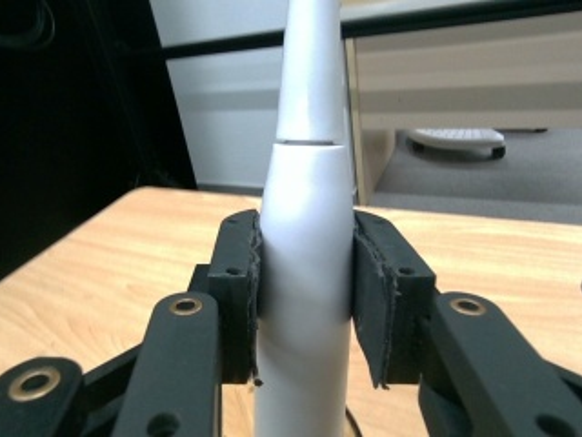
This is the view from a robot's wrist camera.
What's the distance between pixel (197, 62) and pixel (262, 108), in m?
0.30 m
Distance of pixel (197, 62) from the lens, in m?
1.43 m
depth of pixel (482, 213)
In m, please.
1.31 m
depth of pixel (357, 93)
In m, please.
1.29 m
Please tell me the depth of pixel (268, 137) as seen from the camera. In m, please.
1.47 m
How far away does pixel (262, 108) sit from the point where this was shot, in m?
1.42 m
how far is pixel (482, 213) from pixel (306, 64) in real life
In m, please.
1.36 m
